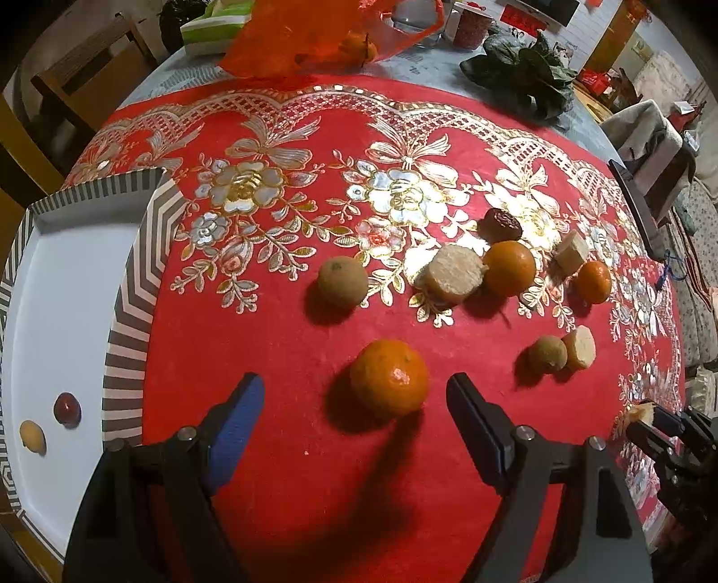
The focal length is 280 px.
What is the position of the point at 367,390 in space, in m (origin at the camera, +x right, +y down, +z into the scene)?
(0.004, 0.036, 0.109)

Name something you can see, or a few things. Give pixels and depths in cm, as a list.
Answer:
- red cloth (278, 449): 12.1 cm
- striped tray (135, 314): 11.1 cm

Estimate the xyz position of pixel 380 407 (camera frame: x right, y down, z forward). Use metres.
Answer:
(0.010, 0.044, 0.109)

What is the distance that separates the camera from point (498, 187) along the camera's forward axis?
18.4cm

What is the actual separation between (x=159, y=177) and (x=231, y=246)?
68 millimetres

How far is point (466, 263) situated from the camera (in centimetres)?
14.0

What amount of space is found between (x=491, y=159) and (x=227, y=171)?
213mm

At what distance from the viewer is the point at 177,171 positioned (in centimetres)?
16.4

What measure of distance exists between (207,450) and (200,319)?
0.090 m

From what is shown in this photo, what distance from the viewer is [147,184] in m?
0.128

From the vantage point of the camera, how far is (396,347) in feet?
0.378

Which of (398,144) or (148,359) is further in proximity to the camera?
(398,144)

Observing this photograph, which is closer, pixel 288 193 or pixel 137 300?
pixel 137 300

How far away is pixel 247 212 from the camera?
157 millimetres

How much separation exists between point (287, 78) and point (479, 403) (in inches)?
12.29

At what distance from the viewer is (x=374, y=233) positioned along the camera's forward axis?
160mm

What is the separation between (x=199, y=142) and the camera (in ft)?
0.571
